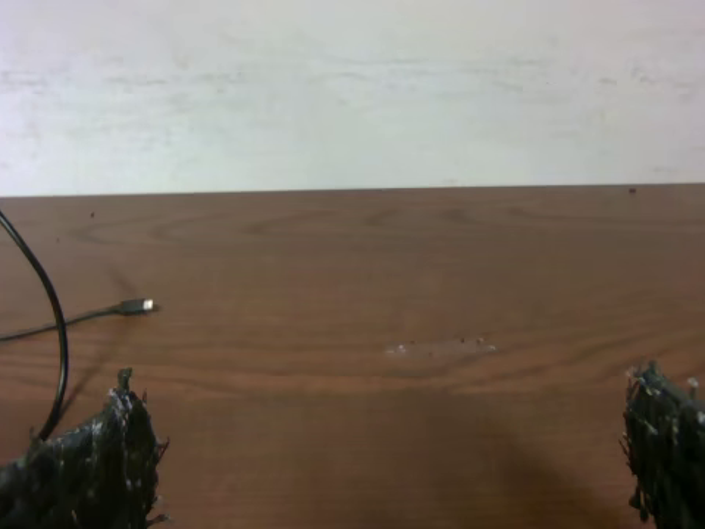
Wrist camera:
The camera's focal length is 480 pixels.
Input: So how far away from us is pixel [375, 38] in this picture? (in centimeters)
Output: About 51.4 cm.
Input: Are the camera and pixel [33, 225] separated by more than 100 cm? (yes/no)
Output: No
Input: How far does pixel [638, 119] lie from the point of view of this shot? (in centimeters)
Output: About 55.2 cm.
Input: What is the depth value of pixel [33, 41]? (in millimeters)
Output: The depth is 531 mm.
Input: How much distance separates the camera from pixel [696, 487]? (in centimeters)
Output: It's 6.6 cm away.
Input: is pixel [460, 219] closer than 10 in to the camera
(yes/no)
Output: No
